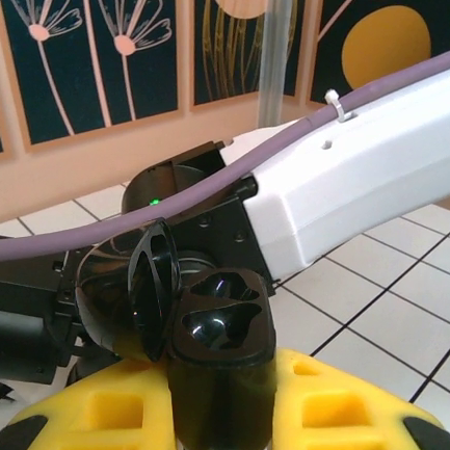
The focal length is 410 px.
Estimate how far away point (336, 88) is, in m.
0.890
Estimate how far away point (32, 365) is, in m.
0.200
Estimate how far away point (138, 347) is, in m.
0.071
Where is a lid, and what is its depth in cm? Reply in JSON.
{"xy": [127, 285], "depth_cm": 7.0}
